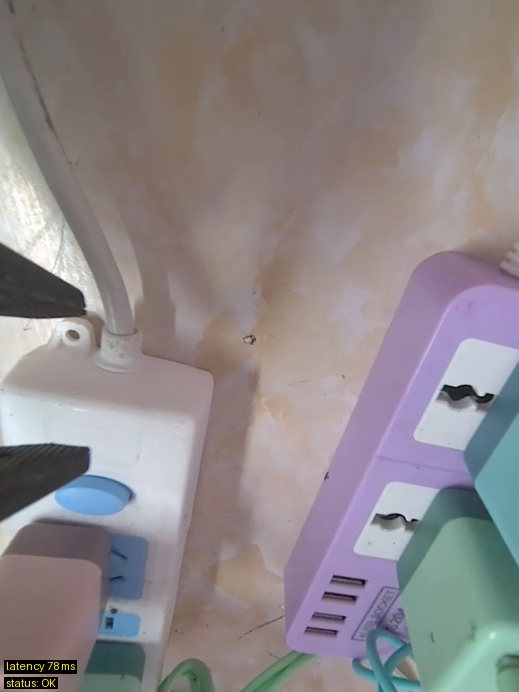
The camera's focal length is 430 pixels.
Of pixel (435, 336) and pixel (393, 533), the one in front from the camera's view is pixel (435, 336).
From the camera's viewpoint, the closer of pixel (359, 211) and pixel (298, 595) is pixel (359, 211).
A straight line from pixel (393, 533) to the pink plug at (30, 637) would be 99 mm long.
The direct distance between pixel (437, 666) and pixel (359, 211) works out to 123 mm.
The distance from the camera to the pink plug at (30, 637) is 109 mm.
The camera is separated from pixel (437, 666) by 101 mm.
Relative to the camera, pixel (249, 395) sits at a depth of 152 mm.
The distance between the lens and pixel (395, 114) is 114 mm.
